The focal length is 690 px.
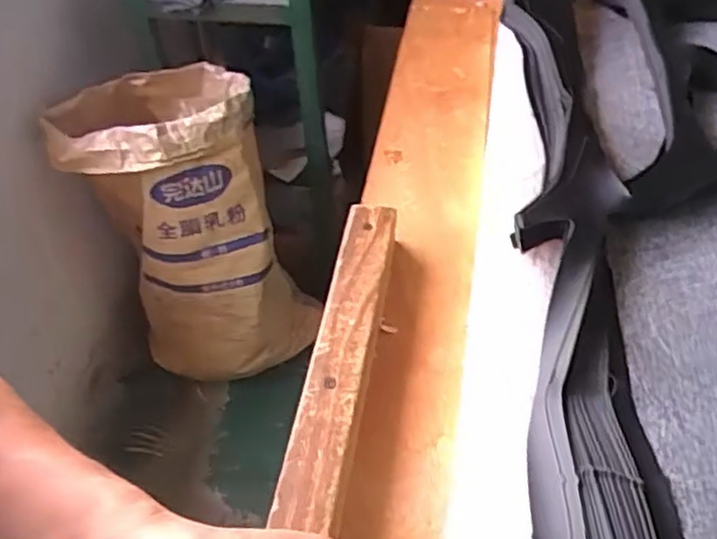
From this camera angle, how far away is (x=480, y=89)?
29.47 inches

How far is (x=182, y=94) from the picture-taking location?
4.464 ft

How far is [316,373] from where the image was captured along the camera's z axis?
47.6 centimetres

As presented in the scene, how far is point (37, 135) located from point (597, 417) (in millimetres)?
1408

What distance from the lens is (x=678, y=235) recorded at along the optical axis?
1.811 ft

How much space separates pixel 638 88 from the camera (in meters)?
0.69

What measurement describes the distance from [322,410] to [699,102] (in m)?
0.47

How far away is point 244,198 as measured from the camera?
1324 millimetres

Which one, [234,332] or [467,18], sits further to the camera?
[234,332]

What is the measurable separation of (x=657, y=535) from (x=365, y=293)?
24.8 cm

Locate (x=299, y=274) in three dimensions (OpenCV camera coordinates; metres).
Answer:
(-0.160, 0.013, 1.871)

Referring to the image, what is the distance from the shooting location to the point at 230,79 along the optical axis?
1349mm

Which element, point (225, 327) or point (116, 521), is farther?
point (225, 327)

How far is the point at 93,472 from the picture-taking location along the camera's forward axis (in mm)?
307

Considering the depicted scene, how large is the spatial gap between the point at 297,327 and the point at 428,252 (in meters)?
1.19

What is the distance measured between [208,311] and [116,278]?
0.28 m

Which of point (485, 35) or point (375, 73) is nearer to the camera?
point (485, 35)

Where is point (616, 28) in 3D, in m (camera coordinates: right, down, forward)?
(0.282, -0.262, 0.750)

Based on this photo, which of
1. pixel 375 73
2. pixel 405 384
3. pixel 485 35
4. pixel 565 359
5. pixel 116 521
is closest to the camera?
pixel 116 521

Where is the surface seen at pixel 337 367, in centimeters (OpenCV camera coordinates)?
(-1.5, 6.8, 47.9)

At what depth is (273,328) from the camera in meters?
1.59

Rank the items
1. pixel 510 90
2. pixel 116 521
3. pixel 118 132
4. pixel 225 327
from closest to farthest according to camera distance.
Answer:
pixel 116 521 < pixel 510 90 < pixel 118 132 < pixel 225 327

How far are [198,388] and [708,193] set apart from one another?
1315 millimetres
